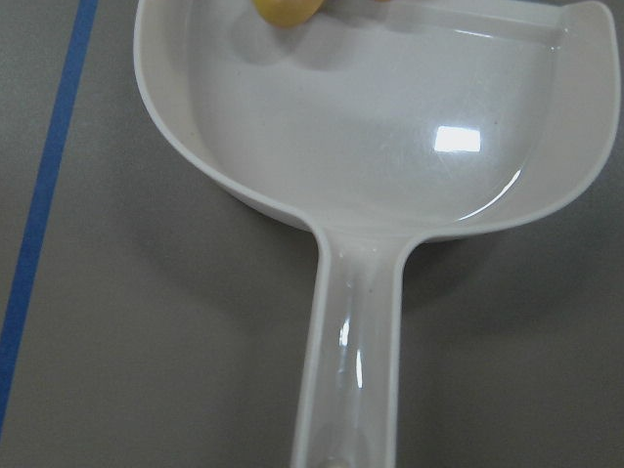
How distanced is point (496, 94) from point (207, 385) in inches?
8.37

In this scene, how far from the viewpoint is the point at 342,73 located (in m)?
0.25

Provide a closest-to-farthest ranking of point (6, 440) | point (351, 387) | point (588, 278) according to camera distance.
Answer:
point (351, 387) < point (6, 440) < point (588, 278)

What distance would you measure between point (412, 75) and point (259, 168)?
98mm

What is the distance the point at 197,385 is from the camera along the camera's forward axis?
0.21 meters

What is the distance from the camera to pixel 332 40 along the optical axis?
0.25 metres

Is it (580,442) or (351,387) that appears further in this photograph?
(580,442)

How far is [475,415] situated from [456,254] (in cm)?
7.8

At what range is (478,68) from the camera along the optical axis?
0.25 metres

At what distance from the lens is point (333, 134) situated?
9.42 inches

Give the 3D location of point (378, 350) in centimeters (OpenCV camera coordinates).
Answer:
(2.3, 4.1, 16.2)

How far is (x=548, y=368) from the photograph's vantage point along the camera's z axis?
0.22 metres

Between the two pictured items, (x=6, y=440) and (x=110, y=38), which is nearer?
(x=6, y=440)

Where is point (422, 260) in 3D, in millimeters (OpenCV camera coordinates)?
(55, 13, 229)

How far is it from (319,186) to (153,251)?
8.9 cm

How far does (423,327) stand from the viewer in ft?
0.73

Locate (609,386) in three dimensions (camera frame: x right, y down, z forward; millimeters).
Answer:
(146, 75, 222)

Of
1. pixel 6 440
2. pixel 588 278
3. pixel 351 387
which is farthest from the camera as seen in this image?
pixel 588 278

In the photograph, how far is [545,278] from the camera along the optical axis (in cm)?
23.1

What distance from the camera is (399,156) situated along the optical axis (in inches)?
9.38

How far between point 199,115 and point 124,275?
0.09 meters

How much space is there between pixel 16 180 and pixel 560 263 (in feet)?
0.92
